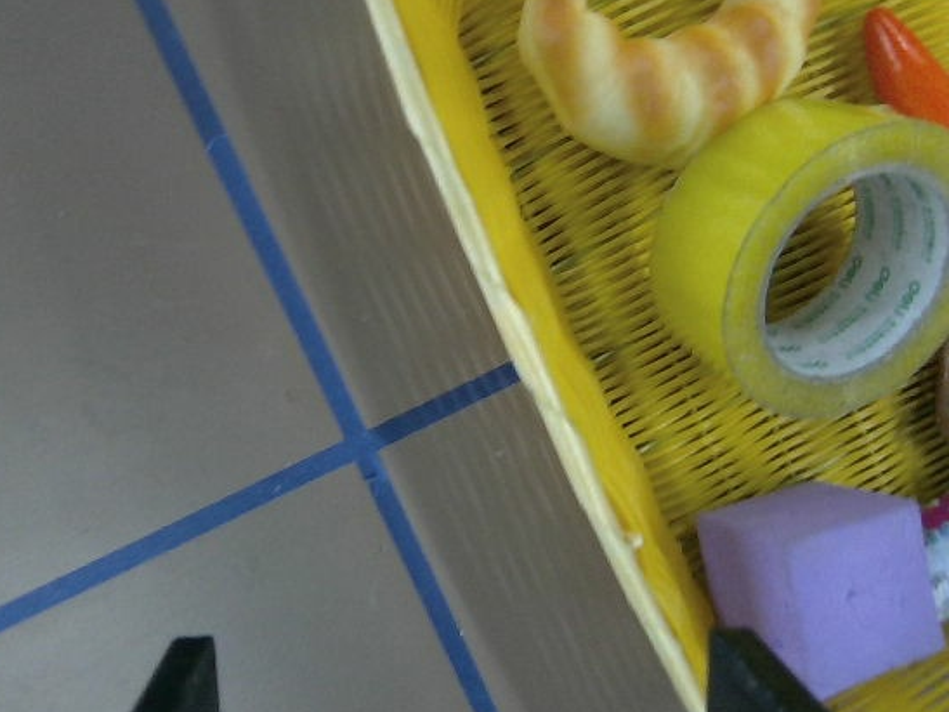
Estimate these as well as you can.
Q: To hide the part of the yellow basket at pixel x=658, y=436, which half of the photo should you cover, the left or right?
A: Right.
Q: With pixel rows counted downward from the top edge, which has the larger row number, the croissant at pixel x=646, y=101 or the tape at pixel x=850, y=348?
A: The tape.
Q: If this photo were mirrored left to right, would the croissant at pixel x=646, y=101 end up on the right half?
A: No.
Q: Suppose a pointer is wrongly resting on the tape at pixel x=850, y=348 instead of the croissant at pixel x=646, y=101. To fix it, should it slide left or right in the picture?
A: Left.
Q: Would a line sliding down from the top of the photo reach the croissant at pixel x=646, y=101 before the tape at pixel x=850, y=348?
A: Yes.
